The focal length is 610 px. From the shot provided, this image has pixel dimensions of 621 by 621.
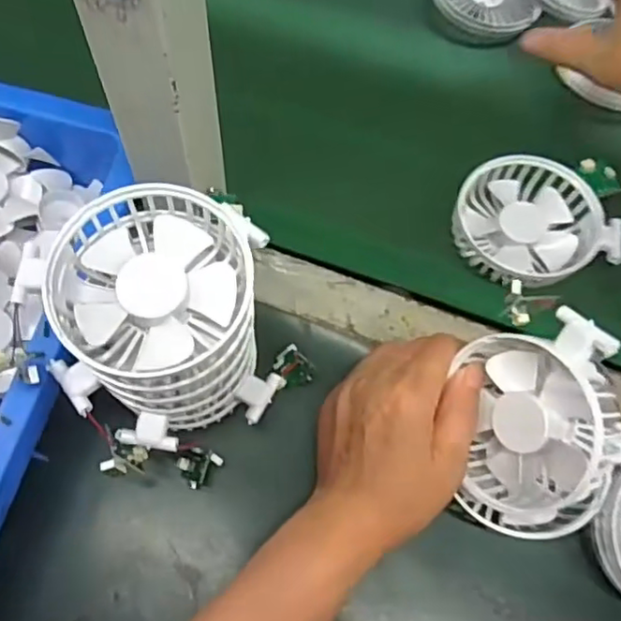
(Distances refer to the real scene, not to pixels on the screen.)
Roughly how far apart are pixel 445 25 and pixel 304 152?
15.5cm

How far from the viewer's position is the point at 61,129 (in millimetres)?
392

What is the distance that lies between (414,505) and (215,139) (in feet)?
0.725

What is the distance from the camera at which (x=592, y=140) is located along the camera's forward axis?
499 mm

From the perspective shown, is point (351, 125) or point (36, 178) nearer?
point (36, 178)

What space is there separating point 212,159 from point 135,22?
111 mm

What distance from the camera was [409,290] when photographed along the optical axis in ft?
1.416

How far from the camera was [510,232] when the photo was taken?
0.430 meters

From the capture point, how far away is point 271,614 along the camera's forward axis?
0.998 ft

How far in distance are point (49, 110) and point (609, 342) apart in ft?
1.152

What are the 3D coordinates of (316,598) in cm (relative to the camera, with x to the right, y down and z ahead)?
(0.1, 14.5, 31.1)

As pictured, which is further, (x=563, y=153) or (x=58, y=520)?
(x=563, y=153)

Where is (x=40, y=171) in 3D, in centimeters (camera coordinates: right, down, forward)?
(-18.6, -9.6, 40.2)

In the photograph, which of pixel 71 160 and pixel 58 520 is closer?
pixel 58 520

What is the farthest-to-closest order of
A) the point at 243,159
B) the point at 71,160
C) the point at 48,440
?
the point at 243,159
the point at 71,160
the point at 48,440

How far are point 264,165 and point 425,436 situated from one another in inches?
9.44

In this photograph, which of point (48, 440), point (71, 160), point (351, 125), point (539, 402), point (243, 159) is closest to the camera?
point (539, 402)

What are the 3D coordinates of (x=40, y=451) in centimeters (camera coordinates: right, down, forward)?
(-16.8, 8.8, 36.1)

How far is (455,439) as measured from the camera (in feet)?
1.112

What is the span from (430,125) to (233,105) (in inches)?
6.35

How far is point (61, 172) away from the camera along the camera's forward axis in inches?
16.06

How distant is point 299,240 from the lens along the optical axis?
0.435 m

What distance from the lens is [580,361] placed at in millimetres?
304
